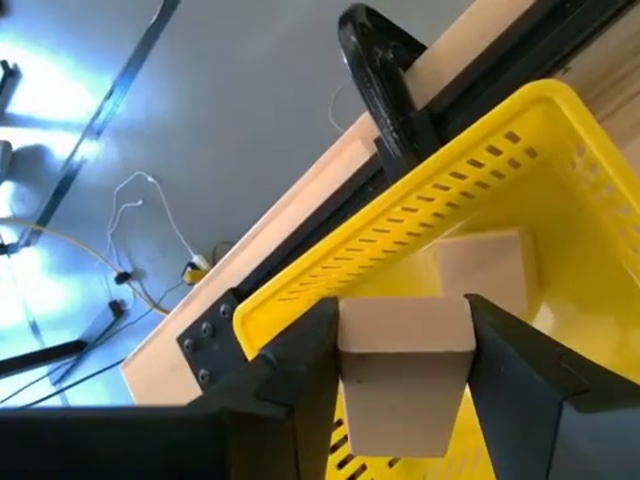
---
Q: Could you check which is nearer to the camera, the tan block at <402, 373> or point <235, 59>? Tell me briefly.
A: The tan block at <402, 373> is closest.
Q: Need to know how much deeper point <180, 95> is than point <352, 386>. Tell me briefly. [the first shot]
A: Point <180, 95> is farther by 57.1 inches.
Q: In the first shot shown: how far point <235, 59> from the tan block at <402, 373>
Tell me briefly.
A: About 56.9 inches apart.
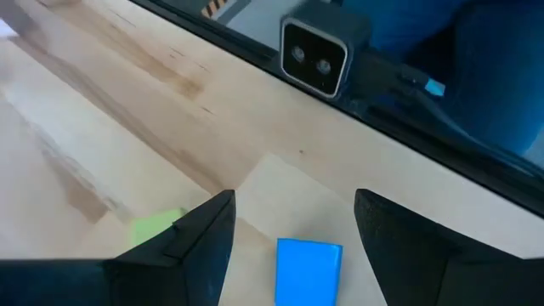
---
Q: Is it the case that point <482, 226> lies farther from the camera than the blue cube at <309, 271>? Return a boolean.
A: true
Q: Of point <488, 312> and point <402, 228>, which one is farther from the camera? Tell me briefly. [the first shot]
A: I think point <402, 228>.
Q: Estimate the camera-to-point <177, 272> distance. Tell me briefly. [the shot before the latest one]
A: It's 64.5 inches away.
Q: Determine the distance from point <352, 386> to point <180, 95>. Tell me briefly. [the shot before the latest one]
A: Estimated: 63.8 inches.
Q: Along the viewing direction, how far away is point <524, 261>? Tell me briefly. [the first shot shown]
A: 5.6 inches or so.
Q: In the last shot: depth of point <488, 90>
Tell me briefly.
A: It's 18.7 inches away.
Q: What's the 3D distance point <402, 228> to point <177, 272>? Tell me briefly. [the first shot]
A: 62.2 inches or so.
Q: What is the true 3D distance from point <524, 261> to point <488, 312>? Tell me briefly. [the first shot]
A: Somewhere around 2.5 inches.
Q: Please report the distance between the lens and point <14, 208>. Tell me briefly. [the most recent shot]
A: Roughly 6.8 inches from the viewpoint.
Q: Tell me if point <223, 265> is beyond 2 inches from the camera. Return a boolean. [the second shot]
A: true
